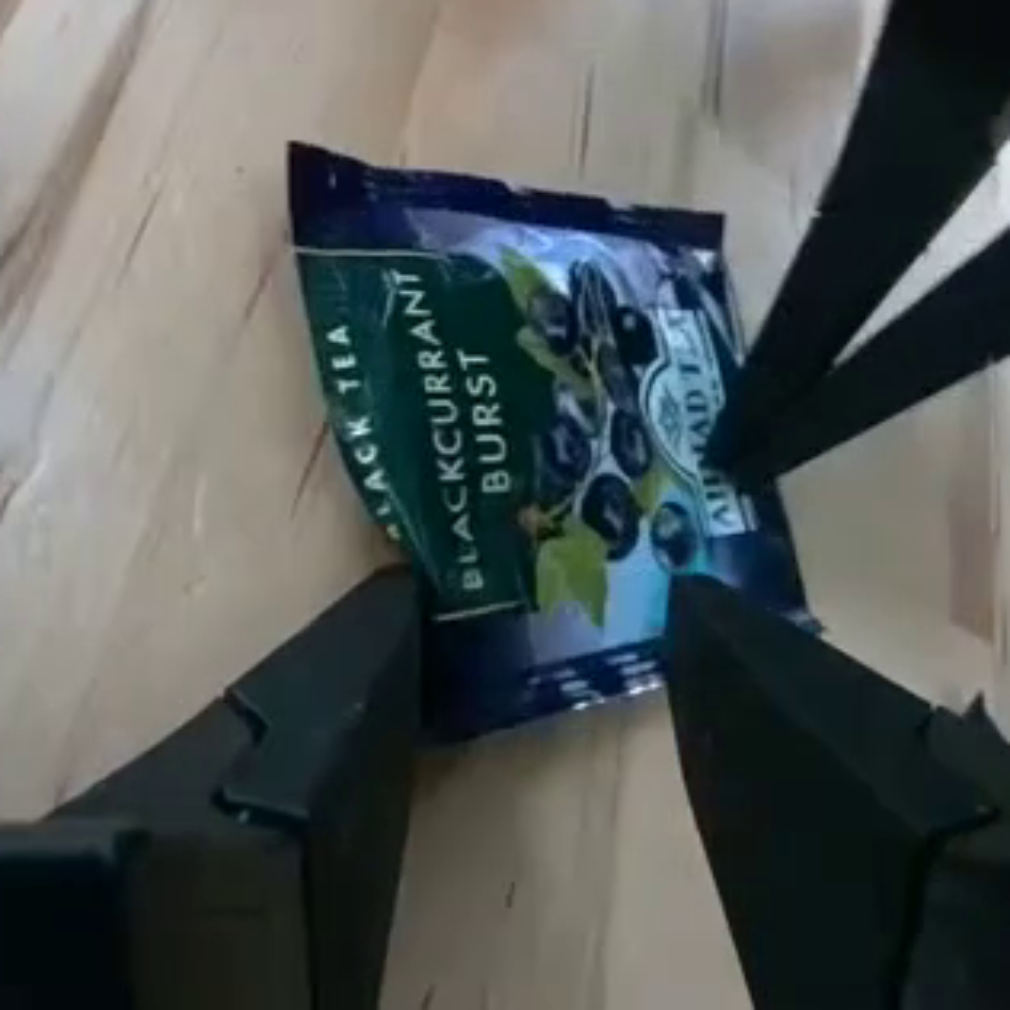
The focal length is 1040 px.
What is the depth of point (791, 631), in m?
0.090
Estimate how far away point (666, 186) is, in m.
0.156
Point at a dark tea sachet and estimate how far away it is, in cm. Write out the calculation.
Position in the image: (522, 324)
Opposite edges: (493, 179), (609, 697)
Size in pixels = √((609 − 493)² + (697 − 179)²) = 531 px
Actual size ≈ 6.4 cm
Depth = focal length × actual size / size in pixels = 1040 × 6.4 / 531 = 12.5 cm
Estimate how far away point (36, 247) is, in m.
0.099
